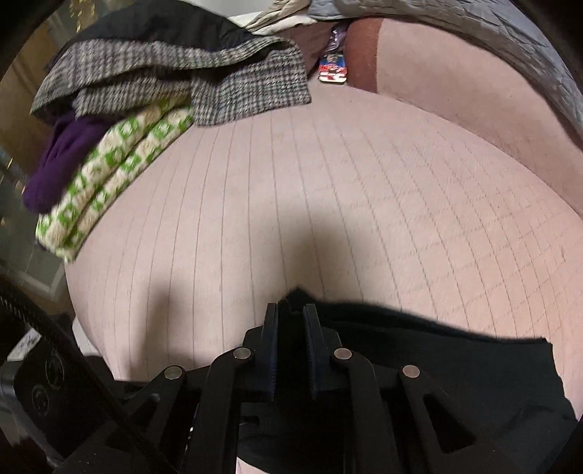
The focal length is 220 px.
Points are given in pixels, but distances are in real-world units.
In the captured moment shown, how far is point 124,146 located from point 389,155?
45.7 cm

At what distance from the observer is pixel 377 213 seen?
0.223 metres

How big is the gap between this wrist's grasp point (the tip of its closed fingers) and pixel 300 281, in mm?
81

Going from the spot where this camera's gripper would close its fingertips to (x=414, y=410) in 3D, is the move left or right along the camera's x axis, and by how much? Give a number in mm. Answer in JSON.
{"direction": "right", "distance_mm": 37}

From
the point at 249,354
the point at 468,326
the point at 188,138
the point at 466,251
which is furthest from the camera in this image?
the point at 188,138

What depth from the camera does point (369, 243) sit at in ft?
0.695

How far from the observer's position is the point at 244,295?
0.701 ft

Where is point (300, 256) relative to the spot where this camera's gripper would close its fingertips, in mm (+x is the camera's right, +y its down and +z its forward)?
(11, -32, 91)

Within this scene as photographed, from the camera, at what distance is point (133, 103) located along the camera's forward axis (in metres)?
0.267

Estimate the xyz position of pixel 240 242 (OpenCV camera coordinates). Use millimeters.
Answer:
(-52, -9, 242)

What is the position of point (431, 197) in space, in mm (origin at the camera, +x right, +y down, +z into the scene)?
(168, -63, 218)

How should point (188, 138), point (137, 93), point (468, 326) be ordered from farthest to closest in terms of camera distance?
point (188, 138), point (137, 93), point (468, 326)

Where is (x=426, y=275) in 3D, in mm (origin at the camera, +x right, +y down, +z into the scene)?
(132, 23, 185)

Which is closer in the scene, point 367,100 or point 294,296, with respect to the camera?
point 294,296

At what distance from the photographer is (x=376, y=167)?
25.2 centimetres

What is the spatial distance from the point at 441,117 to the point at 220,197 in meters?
0.425

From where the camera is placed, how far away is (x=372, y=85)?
35.2cm

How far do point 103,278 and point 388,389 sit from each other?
0.386m

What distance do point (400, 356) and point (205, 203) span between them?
0.917 ft

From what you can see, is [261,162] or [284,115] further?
[284,115]

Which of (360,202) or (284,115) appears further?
(284,115)

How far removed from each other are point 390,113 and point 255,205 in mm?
287

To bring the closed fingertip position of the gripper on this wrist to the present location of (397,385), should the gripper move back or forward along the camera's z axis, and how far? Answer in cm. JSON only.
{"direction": "back", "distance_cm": 6.8}

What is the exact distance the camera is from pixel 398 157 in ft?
0.831

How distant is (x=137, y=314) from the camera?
0.736 feet

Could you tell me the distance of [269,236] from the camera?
238 millimetres

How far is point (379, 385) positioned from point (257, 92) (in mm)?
476
